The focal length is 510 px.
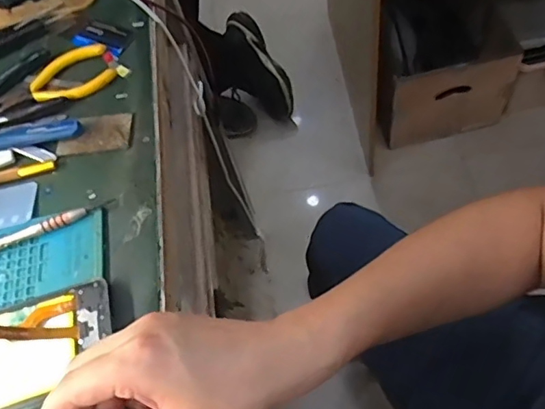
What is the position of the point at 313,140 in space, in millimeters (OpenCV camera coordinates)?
(114, -175, 1390)

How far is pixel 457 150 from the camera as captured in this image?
130.1 centimetres

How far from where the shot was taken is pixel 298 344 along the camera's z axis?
28.7 cm

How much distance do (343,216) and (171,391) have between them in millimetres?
453

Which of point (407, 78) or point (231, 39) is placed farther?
point (231, 39)

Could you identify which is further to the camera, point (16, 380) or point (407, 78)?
point (407, 78)

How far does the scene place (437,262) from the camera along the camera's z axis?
12.79 inches

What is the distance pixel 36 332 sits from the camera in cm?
33.3

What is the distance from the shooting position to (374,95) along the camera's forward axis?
44.14 inches

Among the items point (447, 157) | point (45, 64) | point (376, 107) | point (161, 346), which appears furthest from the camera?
point (447, 157)

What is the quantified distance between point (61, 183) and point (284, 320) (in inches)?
8.83

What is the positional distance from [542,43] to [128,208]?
111.4 cm

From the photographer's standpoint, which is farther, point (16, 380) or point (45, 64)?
point (45, 64)

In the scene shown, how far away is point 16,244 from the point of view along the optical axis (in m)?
0.40

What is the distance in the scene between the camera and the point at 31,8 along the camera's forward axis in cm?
52.5

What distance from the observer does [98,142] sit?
0.44 m

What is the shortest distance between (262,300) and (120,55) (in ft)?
2.67

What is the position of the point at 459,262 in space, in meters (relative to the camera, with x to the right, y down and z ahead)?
(0.123, 0.038, 0.328)

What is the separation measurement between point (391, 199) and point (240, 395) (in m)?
1.12

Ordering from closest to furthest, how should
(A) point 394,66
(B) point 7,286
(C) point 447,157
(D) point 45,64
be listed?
(B) point 7,286 → (D) point 45,64 → (A) point 394,66 → (C) point 447,157

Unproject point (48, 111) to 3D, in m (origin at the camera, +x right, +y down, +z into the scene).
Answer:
(-0.191, -0.080, 0.460)

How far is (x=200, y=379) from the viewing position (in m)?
0.27

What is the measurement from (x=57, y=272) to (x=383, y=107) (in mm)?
940
